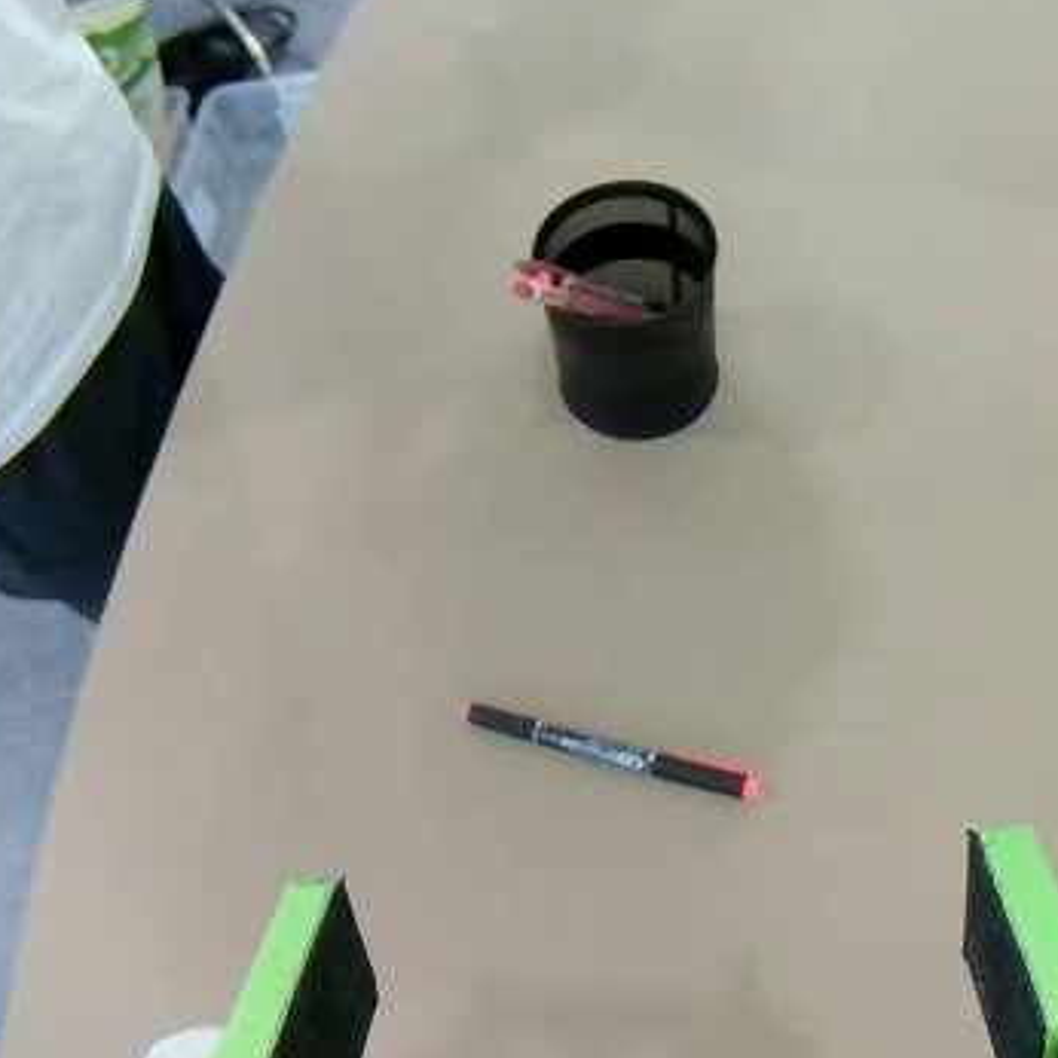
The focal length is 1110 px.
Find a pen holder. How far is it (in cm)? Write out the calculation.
Pixel: (637, 380)
Endpoints: (625, 181), (625, 438)
Span in pixels = 438 - 181 = 257 px
Physical span: about 12.5 cm
Depth = focal length * physical span / span in pixels = 1110 * 12.5 / 257 = 54.0 cm
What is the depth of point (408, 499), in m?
0.55
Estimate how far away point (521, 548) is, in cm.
53.2
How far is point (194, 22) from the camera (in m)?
2.06
